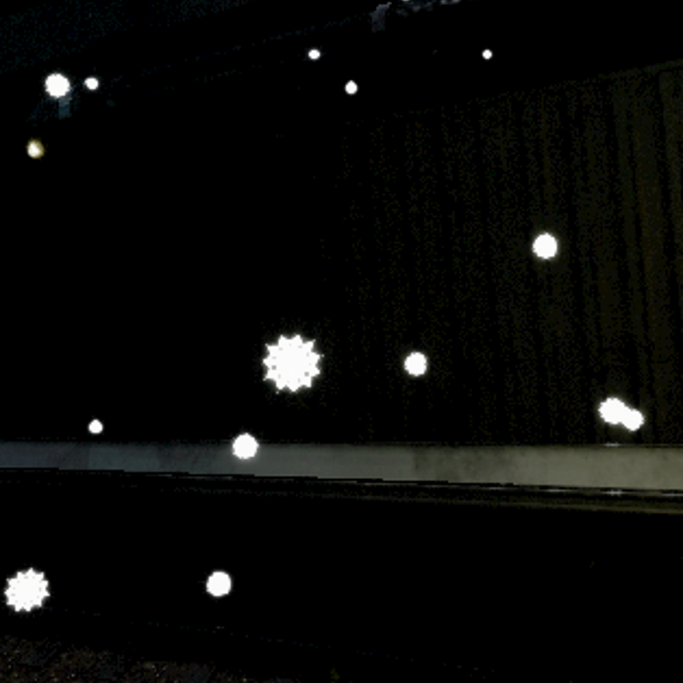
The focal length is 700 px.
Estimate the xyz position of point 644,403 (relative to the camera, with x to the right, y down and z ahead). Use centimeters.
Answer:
(192, 37, 454)

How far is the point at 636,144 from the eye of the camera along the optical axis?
4.41 m

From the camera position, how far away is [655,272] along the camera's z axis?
446cm

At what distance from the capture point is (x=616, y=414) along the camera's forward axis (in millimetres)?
3803

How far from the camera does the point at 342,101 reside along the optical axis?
9028 mm

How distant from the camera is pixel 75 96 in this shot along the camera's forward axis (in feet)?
32.6

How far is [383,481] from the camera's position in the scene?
506 centimetres

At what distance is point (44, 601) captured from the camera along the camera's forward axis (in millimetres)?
7165

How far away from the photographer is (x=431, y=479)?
16.2ft

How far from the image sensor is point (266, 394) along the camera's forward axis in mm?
5588
